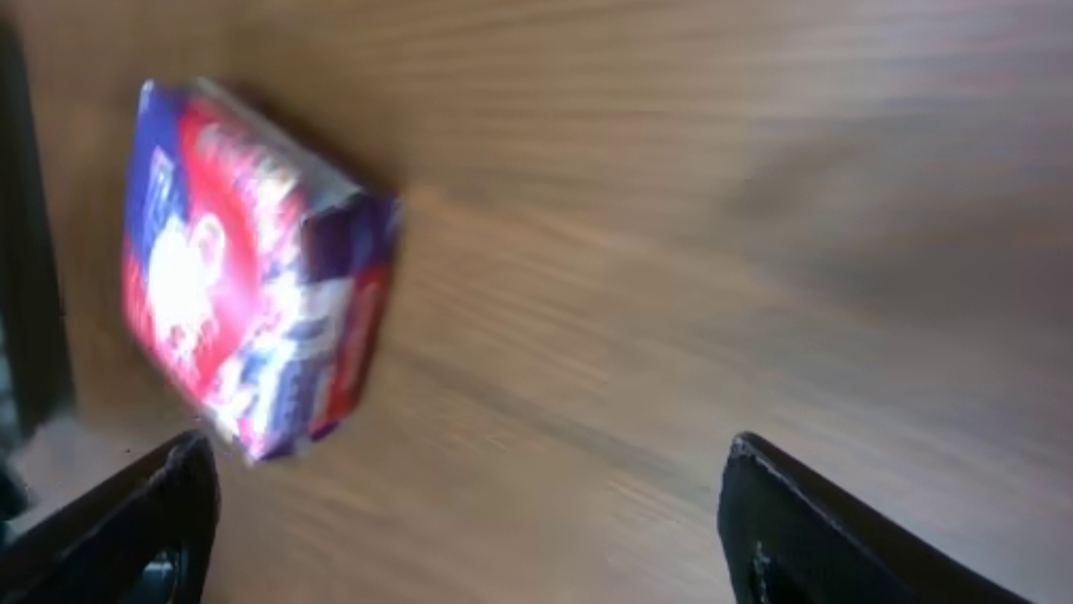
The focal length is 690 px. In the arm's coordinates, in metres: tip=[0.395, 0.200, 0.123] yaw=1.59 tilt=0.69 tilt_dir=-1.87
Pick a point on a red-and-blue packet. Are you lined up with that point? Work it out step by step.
Red-and-blue packet: pixel (261, 233)
Where the gripper would land if lowered vertically: (753, 260)
Offset right in the picture ≈ -0.159 m
Offset up in the picture ≈ -0.008 m, ignoring height (the point only appears above the landing spot because of the viewpoint)
Picture right, in the arm's axes = (cos(yaw), sin(yaw)) = (cos(1.59), sin(1.59)) = (-0.019, 1.000)
Picture up, in the arm's axes = (-sin(yaw), cos(yaw)) = (-1.000, -0.019)
Move = offset right · picture right + offset up · picture up = -0.159 · (-0.019, 1.000) + (-0.008) · (-1.000, -0.019) = (0.011, -0.159) m
Target = tip + move = (0.395, 0.200) + (0.011, -0.159) = (0.406, 0.041) m
Distance to move = √(0.011² + (-0.159)²) = 0.159 m
Lined up (within 0.02 m)? 0.159 ≥ 0.02, so no
